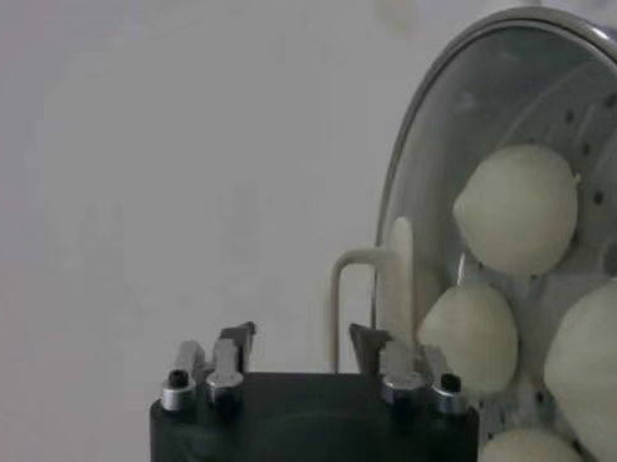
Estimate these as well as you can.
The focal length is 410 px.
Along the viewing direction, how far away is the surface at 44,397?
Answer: The surface at 44,397 sits about 49.4 centimetres away.
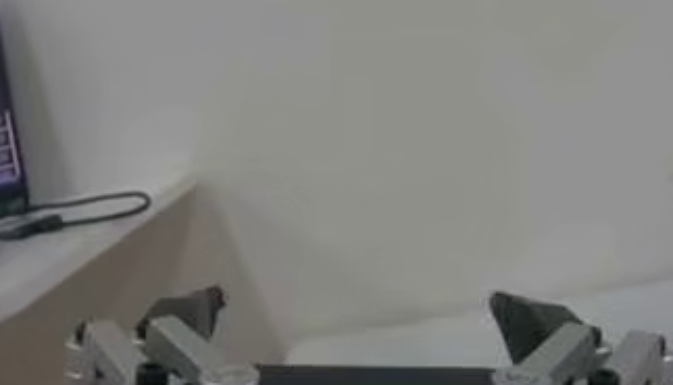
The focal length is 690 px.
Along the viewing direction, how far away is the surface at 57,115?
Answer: The surface at 57,115 sits about 76.4 centimetres away.
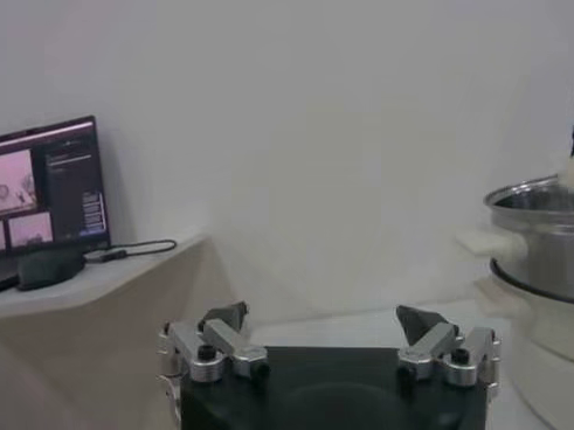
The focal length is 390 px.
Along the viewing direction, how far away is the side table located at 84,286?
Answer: The side table located at 84,286 sits about 46.3 centimetres away.
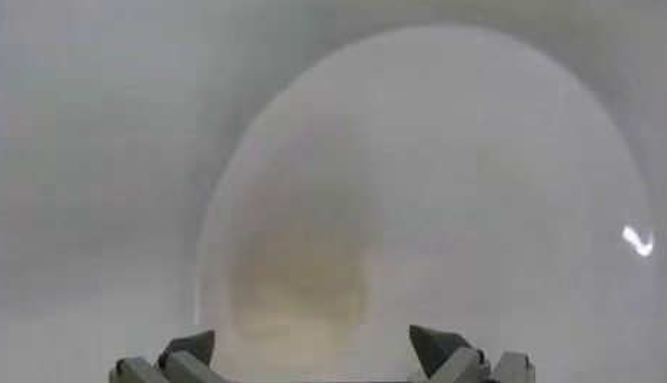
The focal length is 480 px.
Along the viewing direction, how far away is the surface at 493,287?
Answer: The surface at 493,287 sits about 33.2 centimetres away.
